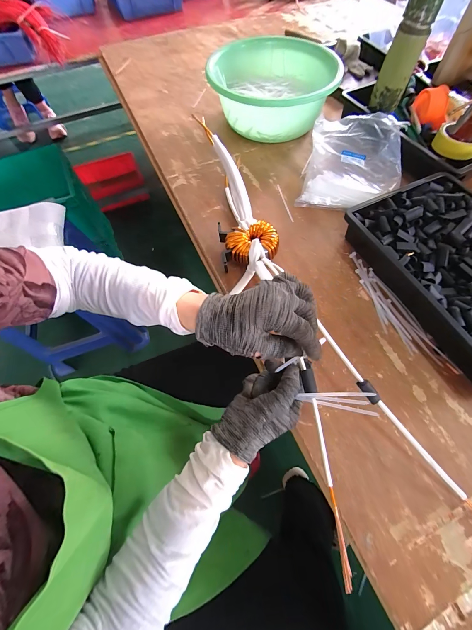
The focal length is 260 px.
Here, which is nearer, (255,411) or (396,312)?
(255,411)

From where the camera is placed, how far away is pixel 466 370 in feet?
1.179

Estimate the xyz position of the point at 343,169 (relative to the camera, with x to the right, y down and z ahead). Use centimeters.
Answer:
(23.4, -31.6, 52.1)

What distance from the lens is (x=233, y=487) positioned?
28.6 centimetres

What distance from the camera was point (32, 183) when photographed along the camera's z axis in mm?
1162

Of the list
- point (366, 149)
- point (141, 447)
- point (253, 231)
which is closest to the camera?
point (141, 447)

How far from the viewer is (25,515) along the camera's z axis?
221mm

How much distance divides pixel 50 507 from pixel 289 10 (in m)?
1.712

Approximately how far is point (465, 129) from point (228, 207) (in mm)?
516

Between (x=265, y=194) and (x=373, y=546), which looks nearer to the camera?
(x=373, y=546)

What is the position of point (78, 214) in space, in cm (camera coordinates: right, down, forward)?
(-64.0, -41.9, 108.5)

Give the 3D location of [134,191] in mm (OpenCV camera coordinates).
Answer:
(-599, -752, 1556)

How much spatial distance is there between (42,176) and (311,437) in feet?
4.795

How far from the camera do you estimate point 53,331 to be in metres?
0.983

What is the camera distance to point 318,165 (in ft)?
1.781

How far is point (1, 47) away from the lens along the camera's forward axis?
855 mm

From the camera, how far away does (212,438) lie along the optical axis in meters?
0.302

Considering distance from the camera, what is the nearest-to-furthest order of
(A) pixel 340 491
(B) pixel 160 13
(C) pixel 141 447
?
(A) pixel 340 491, (C) pixel 141 447, (B) pixel 160 13

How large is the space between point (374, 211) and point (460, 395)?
0.326 metres

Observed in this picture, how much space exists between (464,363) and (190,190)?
60.1cm

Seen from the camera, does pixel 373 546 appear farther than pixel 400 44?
No

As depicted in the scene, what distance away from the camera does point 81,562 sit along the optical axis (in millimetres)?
251

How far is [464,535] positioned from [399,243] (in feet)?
1.283
